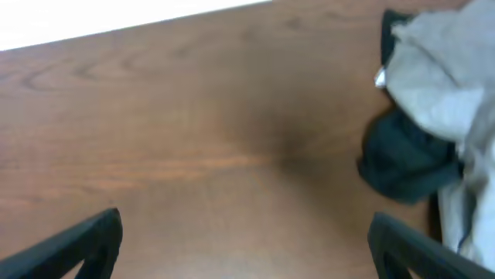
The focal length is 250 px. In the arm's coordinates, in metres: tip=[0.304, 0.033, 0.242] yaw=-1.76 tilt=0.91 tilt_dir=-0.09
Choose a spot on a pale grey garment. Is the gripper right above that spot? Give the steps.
Pale grey garment: at (441, 77)
Going straight down, the gripper lands at: (270, 255)
Error right in the picture ~ 0.238 m
Error up in the picture ~ 0.214 m
Picture right, in the arm's axes = (cos(yaw), sin(yaw)) = (cos(-1.76), sin(-1.76)) = (-0.188, -0.982)
Picture up, in the arm's axes = (-sin(yaw), cos(yaw)) = (0.982, -0.188)
Move = error right * picture right + error up * picture up = 0.238 * (-0.188, -0.982) + 0.214 * (0.982, -0.188) = (0.165, -0.274) m
Goal = tip + move = (0.304, 0.033) + (0.165, -0.274) = (0.469, -0.241) m
Length of the move = sqrt(0.165**2 + (-0.274)**2) = 0.320 m
Lined up (within 0.02 m)? 0.320 >= 0.02, so no
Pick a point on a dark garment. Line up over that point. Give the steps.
Dark garment: at (402, 167)
Going straight down, the gripper lands at: (270, 255)
Error right in the picture ~ 0.178 m
Error up in the picture ~ 0.105 m
Picture right, in the arm's axes = (cos(yaw), sin(yaw)) = (cos(-1.76), sin(-1.76)) = (-0.188, -0.982)
Picture up, in the arm's axes = (-sin(yaw), cos(yaw)) = (0.982, -0.188)
Move = error right * picture right + error up * picture up = 0.178 * (-0.188, -0.982) + 0.105 * (0.982, -0.188) = (0.070, -0.195) m
Goal = tip + move = (0.304, 0.033) + (0.070, -0.195) = (0.374, -0.162) m
Length of the move = sqrt(0.070**2 + (-0.195)**2) = 0.207 m
Already lined up (within 0.02 m)? 0.207 >= 0.02, so no
